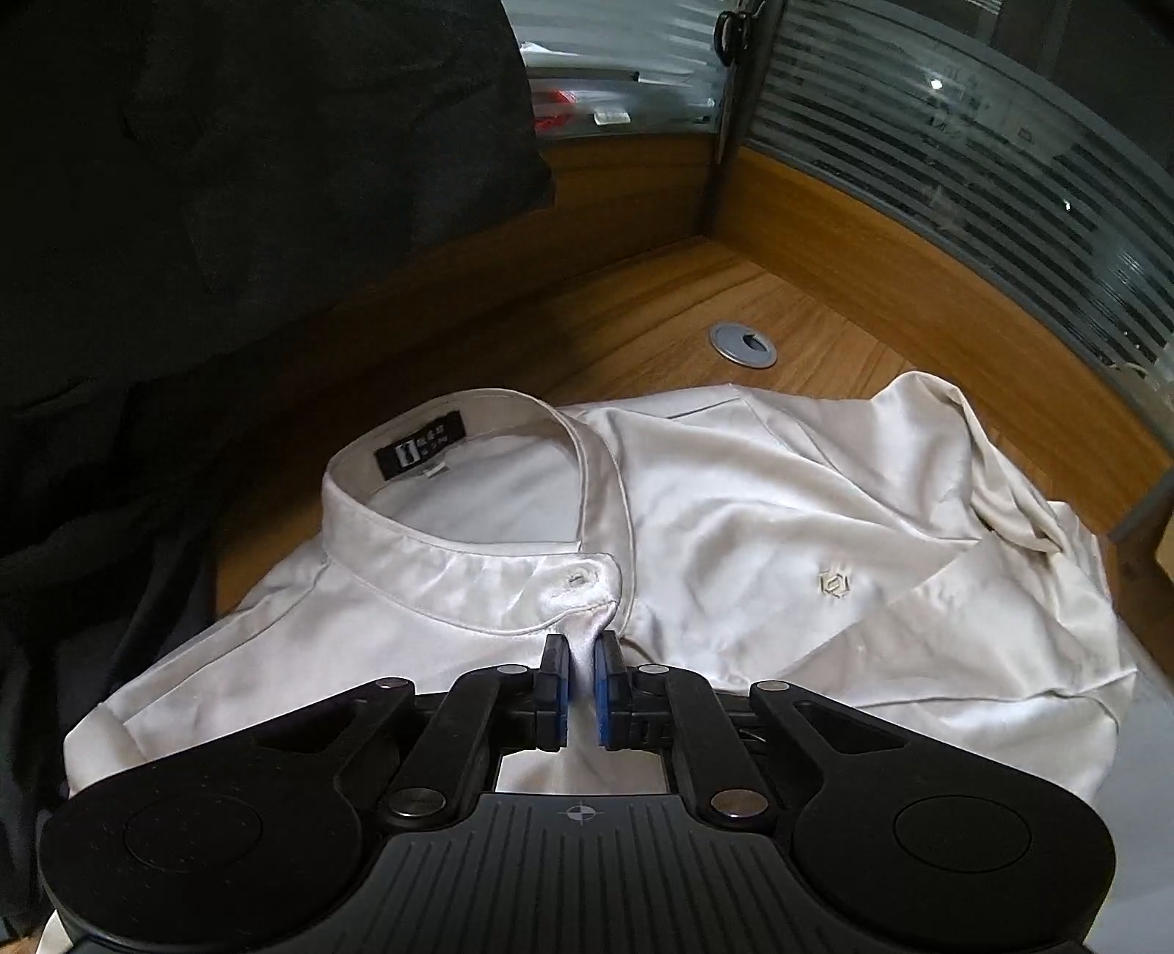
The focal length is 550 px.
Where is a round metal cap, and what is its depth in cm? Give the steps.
Pixel: (743, 343)
Opposite edges: (710, 329), (775, 361)
Apparent size = sqrt((775 - 710)^2 + (361 - 329)^2) = 72 px
True size ≈ 5.7 cm
Depth = focal length * true size / apparent size = 550 * 5.7 / 72 = 43.5 cm
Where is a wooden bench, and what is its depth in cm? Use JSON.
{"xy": [661, 323], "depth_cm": 41.3}
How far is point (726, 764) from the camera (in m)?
0.067
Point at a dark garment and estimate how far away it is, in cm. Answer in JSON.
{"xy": [221, 184], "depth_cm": 13.5}
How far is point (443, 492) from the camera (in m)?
0.273
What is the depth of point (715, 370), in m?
0.383
